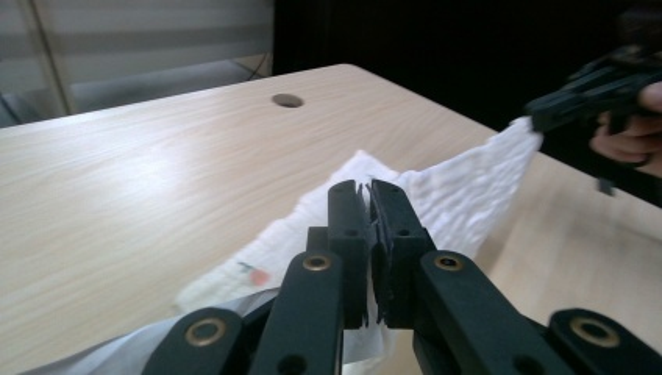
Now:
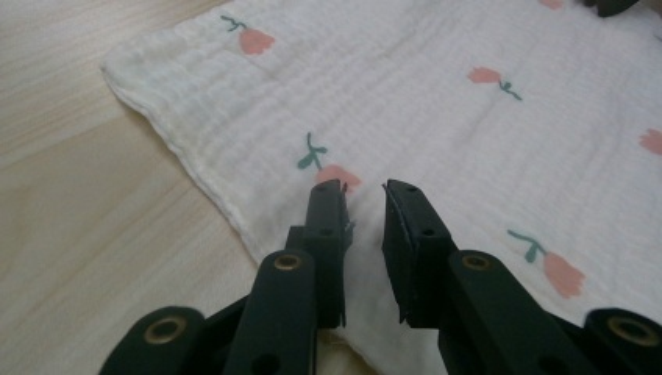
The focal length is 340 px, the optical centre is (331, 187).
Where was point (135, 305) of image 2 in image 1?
out of view
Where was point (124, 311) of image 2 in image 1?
out of view
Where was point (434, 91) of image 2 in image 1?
hidden
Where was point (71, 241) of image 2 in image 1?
out of view
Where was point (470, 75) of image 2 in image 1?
hidden
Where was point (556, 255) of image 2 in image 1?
out of view
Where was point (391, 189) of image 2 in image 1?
on the gripper
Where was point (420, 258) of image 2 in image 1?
on the gripper
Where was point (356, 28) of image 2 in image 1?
hidden
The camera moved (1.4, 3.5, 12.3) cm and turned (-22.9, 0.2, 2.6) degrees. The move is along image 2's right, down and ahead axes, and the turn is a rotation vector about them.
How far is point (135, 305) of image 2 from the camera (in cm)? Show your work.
In image 1: out of view, so can't triangulate
Estimated depth ≈ 9.8 cm
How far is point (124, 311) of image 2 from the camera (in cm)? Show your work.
In image 1: out of view, so can't triangulate
Estimated depth ≈ 9.6 cm
